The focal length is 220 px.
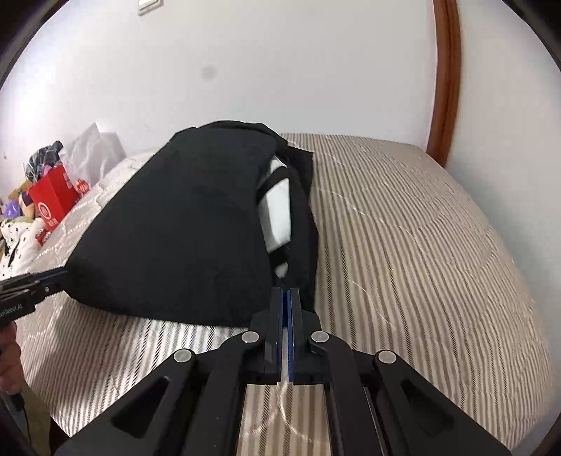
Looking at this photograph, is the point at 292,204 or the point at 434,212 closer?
the point at 292,204

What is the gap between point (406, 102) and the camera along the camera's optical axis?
390mm

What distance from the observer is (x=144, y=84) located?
1.238 ft

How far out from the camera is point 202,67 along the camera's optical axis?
0.369 metres

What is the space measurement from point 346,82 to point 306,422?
1.875 ft

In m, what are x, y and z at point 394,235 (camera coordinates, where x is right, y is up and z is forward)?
(0.134, 0.004, 0.235)

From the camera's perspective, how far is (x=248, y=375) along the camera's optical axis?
0.213 ft

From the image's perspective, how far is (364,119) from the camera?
444 millimetres

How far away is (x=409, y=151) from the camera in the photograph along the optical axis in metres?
0.466

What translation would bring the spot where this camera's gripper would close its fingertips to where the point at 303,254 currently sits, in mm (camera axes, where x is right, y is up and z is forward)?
(14, 24, 38)

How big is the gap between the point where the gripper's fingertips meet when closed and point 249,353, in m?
0.060

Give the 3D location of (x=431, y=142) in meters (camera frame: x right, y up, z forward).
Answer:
(0.401, 0.260, 0.442)

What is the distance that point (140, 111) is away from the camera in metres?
0.433

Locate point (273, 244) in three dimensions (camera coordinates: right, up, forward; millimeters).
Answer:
(-8, -5, 170)

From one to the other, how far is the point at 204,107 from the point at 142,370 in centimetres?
54.5

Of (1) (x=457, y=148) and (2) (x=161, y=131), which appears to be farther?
(2) (x=161, y=131)

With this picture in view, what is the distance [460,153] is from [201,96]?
672 millimetres

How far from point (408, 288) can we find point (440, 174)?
35.6 centimetres

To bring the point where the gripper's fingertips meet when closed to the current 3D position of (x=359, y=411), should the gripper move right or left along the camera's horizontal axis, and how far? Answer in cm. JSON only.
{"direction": "right", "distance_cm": 1.9}

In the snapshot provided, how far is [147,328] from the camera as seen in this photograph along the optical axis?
158 millimetres

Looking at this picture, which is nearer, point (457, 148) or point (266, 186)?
point (266, 186)

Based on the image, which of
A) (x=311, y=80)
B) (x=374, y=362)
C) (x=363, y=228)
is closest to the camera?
(x=374, y=362)

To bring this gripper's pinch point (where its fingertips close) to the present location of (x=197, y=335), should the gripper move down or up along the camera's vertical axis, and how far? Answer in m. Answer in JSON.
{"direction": "down", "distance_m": 0.044}

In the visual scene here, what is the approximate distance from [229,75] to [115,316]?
0.514m

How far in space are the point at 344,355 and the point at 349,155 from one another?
1.386 feet

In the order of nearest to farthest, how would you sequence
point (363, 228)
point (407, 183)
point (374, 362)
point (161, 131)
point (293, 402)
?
1. point (374, 362)
2. point (293, 402)
3. point (363, 228)
4. point (407, 183)
5. point (161, 131)

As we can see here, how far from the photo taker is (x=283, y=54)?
0.351m
